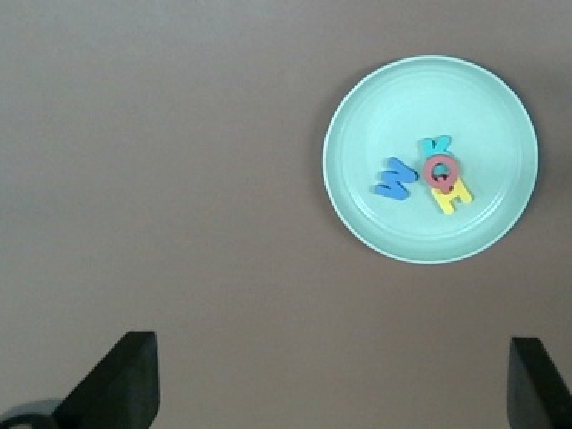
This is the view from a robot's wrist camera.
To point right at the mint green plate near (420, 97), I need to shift 5.5 cm right and 6.8 cm up.
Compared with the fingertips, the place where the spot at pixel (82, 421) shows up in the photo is lower.
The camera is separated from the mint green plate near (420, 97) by 56.6 cm.
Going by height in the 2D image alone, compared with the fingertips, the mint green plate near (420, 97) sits higher.
